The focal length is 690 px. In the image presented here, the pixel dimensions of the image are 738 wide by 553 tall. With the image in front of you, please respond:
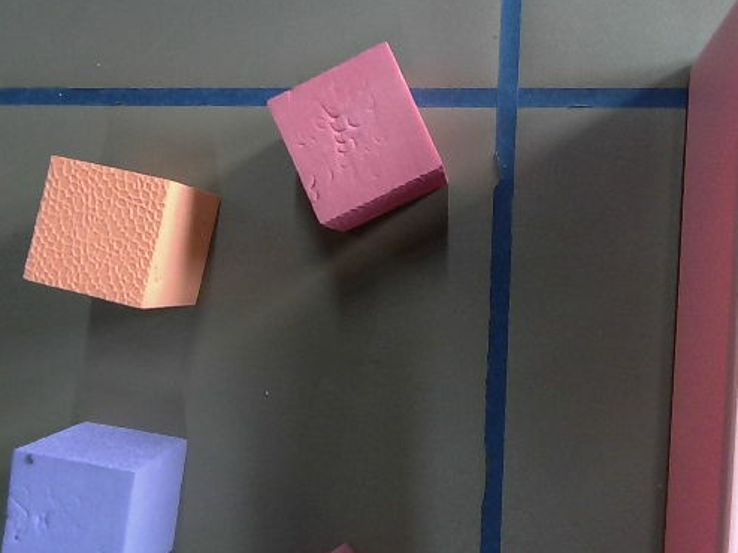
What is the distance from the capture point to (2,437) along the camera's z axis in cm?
39.2

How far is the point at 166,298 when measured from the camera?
338 mm

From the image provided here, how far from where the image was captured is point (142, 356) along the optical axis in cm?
38.0

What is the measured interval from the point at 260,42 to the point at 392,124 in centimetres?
11.4

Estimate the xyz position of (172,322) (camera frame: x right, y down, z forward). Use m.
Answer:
(-0.107, 0.025, 0.377)

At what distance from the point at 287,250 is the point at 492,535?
18.0cm

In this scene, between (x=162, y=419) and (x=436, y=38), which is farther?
(x=162, y=419)

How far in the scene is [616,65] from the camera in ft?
1.123

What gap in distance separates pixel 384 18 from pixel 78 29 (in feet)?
0.568

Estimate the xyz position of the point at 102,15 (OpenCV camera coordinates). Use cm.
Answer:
(-14.9, -14.6, 38.3)

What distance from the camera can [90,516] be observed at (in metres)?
0.322

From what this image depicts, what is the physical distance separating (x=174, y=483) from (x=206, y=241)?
0.420 feet

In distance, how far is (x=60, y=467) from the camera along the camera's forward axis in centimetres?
32.4

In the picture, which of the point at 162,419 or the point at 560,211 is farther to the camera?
the point at 162,419

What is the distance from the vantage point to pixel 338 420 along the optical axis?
364mm

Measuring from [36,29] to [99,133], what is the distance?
0.236 ft

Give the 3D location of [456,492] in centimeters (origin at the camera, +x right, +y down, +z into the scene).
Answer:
(4.5, 11.0, 35.5)

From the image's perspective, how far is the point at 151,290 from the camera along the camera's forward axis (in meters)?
0.320

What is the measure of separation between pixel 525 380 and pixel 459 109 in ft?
0.468

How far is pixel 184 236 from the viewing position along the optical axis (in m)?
0.340
